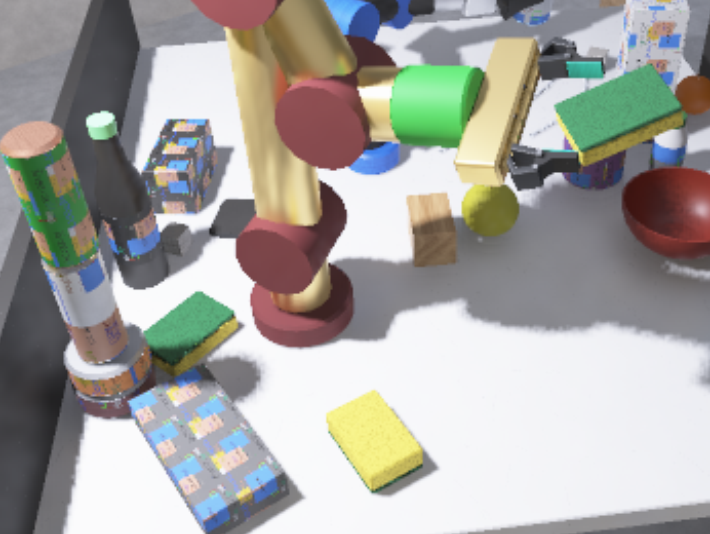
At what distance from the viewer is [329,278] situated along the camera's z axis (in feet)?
3.39

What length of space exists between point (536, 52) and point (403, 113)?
0.14m

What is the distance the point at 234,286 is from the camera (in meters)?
1.11

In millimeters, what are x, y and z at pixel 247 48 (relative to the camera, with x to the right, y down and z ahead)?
(-97, -197, 798)

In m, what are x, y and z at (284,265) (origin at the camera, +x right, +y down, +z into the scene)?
(-0.075, -0.002, 0.953)

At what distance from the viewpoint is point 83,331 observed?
2.957 feet

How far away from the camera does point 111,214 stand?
1.04 metres

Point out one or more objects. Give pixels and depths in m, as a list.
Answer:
- can (89,309): 0.883 m
- sponge (618,113): 0.724 m
- box (181,167): 1.185 m

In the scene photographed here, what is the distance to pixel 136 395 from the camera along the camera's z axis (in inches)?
37.99

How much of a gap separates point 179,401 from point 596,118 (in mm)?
507

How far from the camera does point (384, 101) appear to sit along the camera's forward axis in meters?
0.80

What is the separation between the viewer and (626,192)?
43.91 inches

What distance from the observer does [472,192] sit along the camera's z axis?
112.1 centimetres
